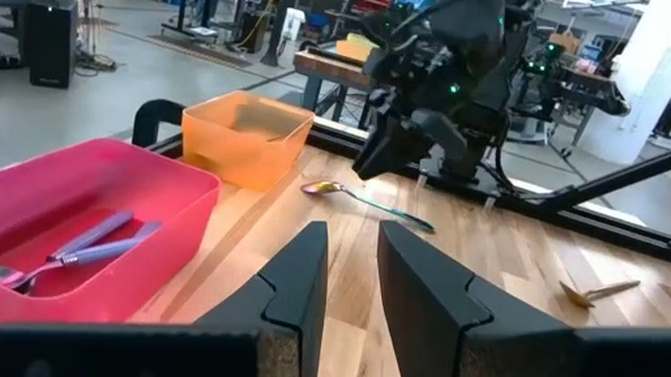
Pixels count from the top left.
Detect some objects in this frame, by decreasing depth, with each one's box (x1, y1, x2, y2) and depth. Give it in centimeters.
- black computer tower: [238, 13, 268, 53]; 559.2 cm
- computer monitor: [580, 44, 602, 61]; 460.9 cm
- shiny metal spoon: [300, 181, 435, 234]; 53.9 cm
- orange plastic bin: [181, 91, 315, 190]; 47.5 cm
- gold spoon: [560, 280, 640, 308]; 44.2 cm
- purple handled utensil: [47, 210, 133, 261]; 36.4 cm

